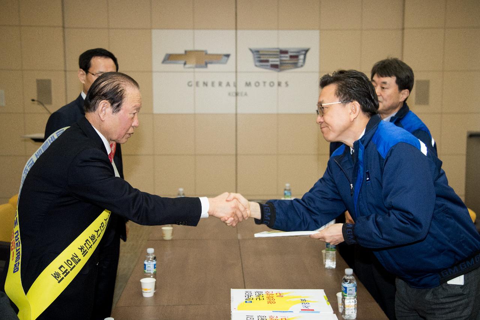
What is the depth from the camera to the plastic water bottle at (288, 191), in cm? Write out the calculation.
Opposite edges: (287, 183), (287, 199)
Actual size across the view ~ 15.1 cm
Apparent size = 199 - 183 = 16 px
Focal length ~ 440 px
Depth = focal length * actual size / apparent size = 440 * 15.1 / 16 = 415.2 cm
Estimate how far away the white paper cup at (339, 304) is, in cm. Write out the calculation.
Opposite edges: (338, 292), (341, 313)
Actual size across the view ~ 8.9 cm
Apparent size = sqrt((341 - 338)**2 + (313 - 292)**2) = 21 px
Depth = focal length * actual size / apparent size = 440 * 8.9 / 21 = 186.5 cm
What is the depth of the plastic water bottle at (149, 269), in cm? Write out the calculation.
Opposite edges: (149, 247), (147, 296)
Actual size across the view ~ 24.8 cm
Apparent size = sqrt((149 - 147)**2 + (296 - 247)**2) = 49 px
Depth = focal length * actual size / apparent size = 440 * 24.8 / 49 = 222.7 cm
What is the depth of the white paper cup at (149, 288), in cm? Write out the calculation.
Opposite edges: (148, 277), (148, 297)
Actual size across the view ~ 9.0 cm
Apparent size = 297 - 277 = 20 px
Depth = focal length * actual size / apparent size = 440 * 9.0 / 20 = 198.0 cm
